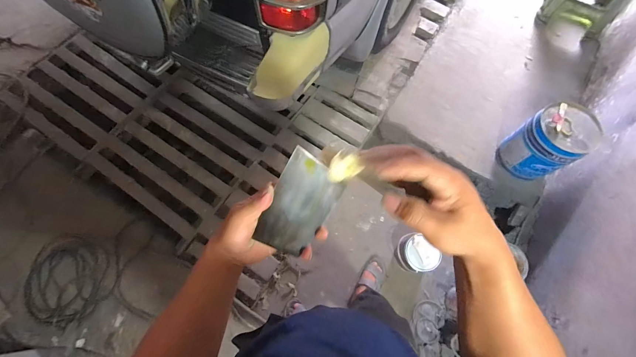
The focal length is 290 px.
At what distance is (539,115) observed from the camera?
137.3 centimetres

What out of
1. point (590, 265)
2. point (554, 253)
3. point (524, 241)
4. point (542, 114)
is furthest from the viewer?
point (524, 241)

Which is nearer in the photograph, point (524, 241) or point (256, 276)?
point (256, 276)

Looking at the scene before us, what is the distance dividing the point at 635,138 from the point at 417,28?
4.536 ft

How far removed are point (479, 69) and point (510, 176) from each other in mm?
830

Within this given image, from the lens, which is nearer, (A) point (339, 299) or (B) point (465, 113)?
(A) point (339, 299)

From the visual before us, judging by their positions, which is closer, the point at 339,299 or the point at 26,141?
the point at 339,299

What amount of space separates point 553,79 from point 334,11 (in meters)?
1.771

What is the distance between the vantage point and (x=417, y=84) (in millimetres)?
1791

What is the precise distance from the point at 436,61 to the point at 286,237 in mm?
2044

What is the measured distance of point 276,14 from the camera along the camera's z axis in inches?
34.26

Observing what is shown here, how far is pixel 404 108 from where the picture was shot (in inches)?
68.98

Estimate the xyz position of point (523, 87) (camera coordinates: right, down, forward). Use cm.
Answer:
(132.2, -58.4, 184.2)

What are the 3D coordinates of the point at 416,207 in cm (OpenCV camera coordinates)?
(8.5, 2.5, 24.7)

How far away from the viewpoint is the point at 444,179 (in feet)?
0.775

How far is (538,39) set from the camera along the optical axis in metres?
2.067

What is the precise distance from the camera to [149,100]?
5.746ft

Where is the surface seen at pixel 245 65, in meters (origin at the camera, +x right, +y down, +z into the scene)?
(-0.275, -0.427, 1.081)

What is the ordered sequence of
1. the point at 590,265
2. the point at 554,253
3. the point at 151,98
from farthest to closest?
1. the point at 151,98
2. the point at 554,253
3. the point at 590,265

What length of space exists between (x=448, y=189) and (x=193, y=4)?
0.811 m

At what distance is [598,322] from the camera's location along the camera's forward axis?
2.948 feet

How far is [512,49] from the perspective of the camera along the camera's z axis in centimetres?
206.4

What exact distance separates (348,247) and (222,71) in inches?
37.74
